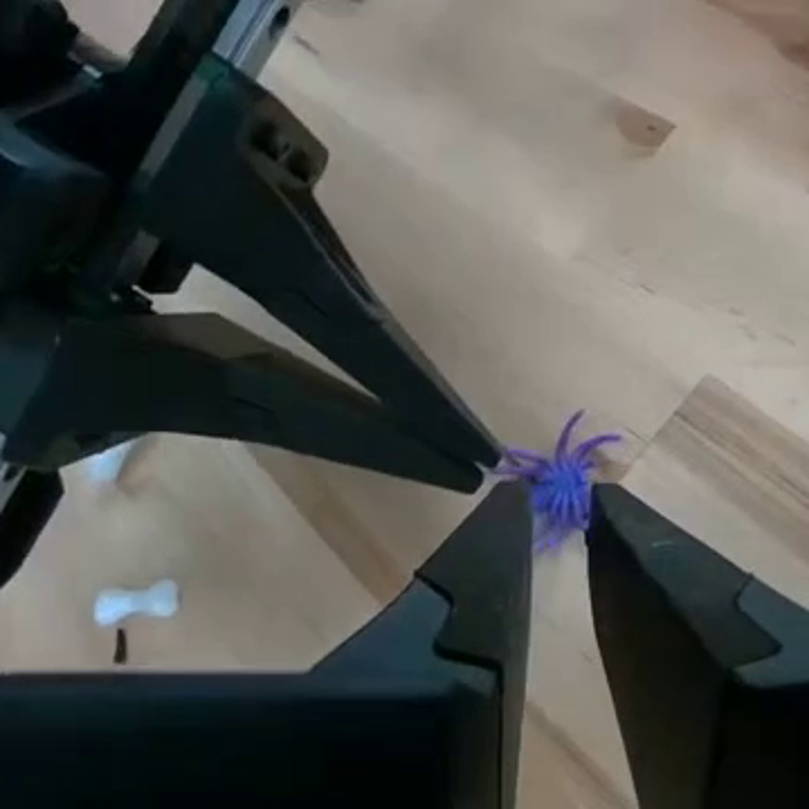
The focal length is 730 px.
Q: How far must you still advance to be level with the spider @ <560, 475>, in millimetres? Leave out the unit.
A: 48
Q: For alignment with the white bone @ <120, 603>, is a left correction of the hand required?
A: yes
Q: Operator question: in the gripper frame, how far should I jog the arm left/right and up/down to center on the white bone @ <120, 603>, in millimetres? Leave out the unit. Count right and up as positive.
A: (-113, -64)
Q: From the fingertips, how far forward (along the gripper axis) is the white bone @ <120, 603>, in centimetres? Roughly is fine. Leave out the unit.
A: 7
